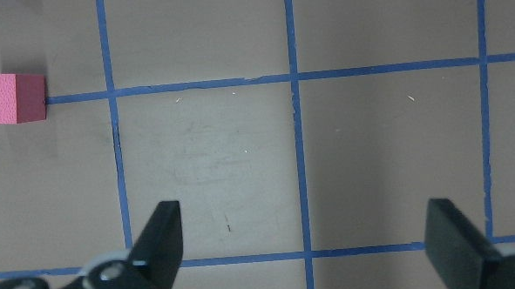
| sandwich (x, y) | Can't see any sandwich. |
